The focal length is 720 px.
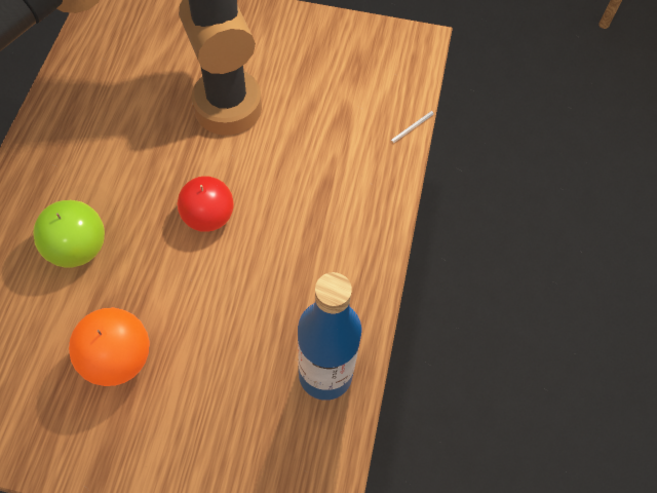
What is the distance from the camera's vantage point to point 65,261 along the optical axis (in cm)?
80.3

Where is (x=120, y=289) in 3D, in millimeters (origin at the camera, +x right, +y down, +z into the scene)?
(-243, 50, 835)

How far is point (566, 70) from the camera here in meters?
1.977

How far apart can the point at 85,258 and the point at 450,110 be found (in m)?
1.297

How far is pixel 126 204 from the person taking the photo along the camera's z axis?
88.7cm

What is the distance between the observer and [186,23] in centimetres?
81.4

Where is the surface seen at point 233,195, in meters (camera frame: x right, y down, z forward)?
(-0.119, -0.063, 0.898)

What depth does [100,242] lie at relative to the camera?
32.33 inches

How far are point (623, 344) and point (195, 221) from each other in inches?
45.52

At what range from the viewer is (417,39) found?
1.024 meters

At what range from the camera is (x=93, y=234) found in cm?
80.8

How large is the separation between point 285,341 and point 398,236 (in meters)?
0.190

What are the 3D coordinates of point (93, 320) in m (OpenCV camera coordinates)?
(-0.243, 0.077, 0.739)

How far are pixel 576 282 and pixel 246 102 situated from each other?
41.60 inches

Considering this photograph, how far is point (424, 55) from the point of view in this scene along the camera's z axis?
39.79 inches

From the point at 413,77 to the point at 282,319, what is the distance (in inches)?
15.55

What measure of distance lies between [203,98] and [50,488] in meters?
0.494

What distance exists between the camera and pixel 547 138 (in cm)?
187.2
